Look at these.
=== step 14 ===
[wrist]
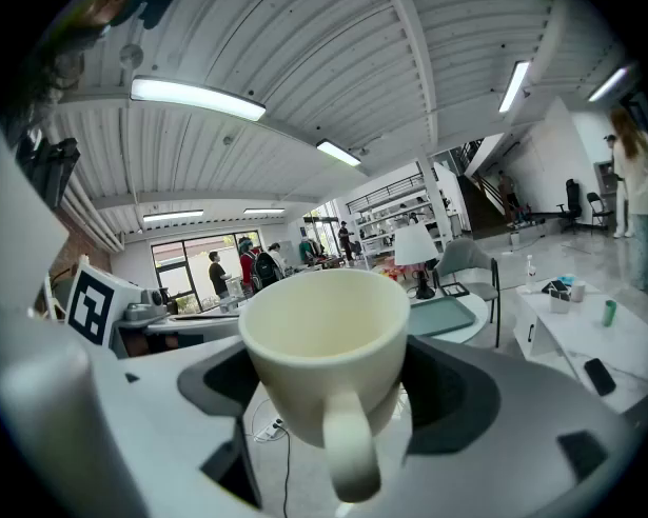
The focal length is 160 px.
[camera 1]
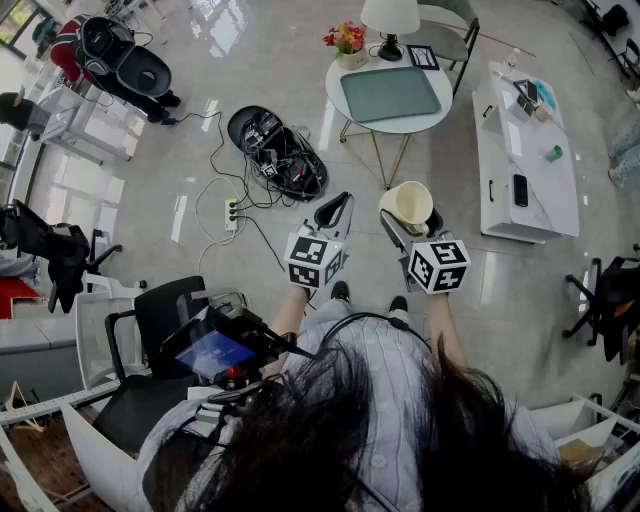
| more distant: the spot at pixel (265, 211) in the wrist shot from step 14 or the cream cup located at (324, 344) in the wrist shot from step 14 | the spot at pixel (265, 211) in the wrist shot from step 14 |
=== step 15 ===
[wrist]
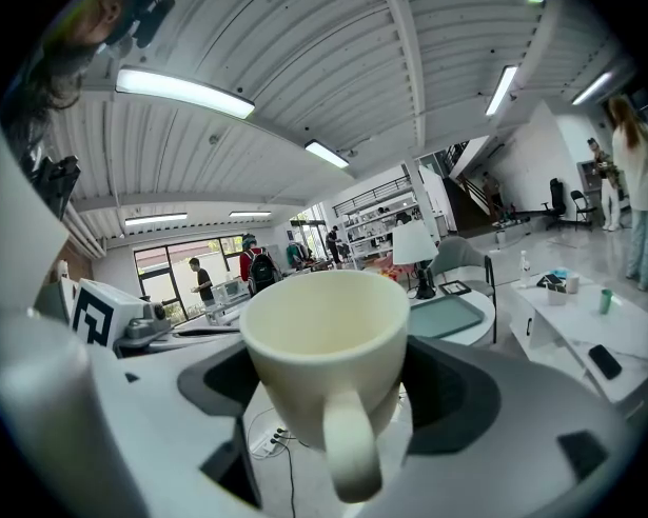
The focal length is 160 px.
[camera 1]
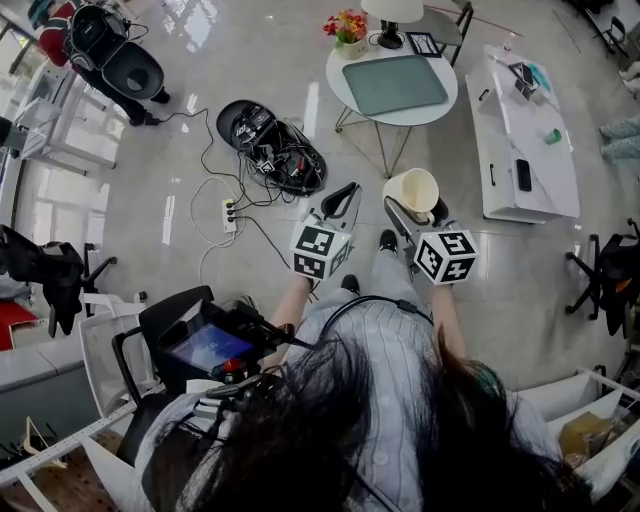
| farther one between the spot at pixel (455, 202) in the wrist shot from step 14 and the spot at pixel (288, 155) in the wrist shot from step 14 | the spot at pixel (455, 202) in the wrist shot from step 14 |
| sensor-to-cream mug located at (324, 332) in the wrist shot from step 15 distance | 0.12 meters |
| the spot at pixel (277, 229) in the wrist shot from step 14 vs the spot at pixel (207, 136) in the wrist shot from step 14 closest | the spot at pixel (207, 136) in the wrist shot from step 14 |
